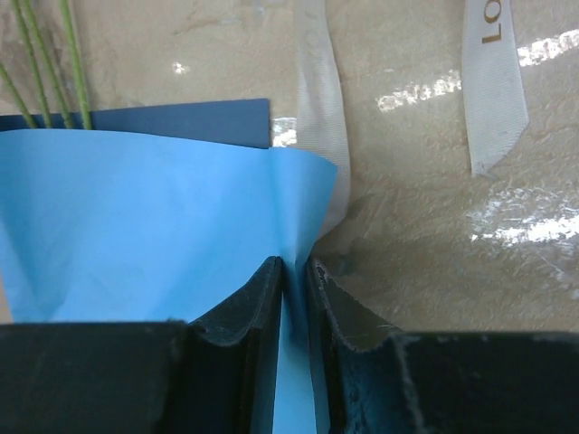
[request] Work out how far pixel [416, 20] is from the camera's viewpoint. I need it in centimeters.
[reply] approx. 15.7 cm
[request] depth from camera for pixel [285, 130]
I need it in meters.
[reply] approx. 0.191 m
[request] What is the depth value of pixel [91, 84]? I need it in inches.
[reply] approx. 9.6 in
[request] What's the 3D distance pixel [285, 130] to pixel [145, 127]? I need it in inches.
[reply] approx. 4.0 in
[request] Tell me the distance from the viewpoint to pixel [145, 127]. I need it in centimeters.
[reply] approx. 22.9 cm
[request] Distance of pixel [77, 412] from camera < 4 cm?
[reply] yes
